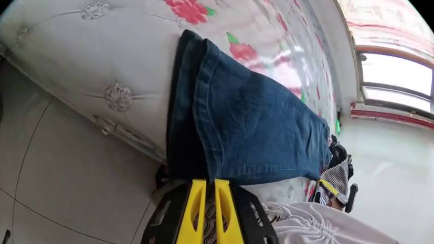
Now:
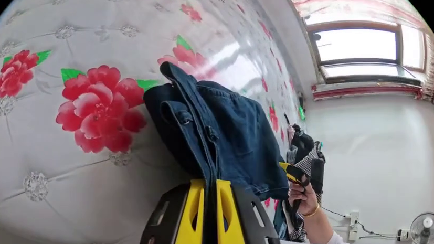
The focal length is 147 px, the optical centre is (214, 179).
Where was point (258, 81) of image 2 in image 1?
[312, 88]
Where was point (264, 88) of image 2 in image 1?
[317, 96]
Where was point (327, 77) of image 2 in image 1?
[367, 98]
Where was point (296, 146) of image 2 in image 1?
[332, 153]
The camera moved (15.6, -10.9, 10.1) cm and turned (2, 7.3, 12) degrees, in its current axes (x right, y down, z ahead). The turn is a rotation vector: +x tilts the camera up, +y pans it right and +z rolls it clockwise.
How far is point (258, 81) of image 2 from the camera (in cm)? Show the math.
Same point in image 1: (312, 88)
Lens distortion: too large to triangulate
Estimated depth: about 60.5 cm
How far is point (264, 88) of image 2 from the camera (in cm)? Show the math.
Same point in image 1: (317, 96)
Lens distortion: too large to triangulate
Estimated depth: about 64.9 cm
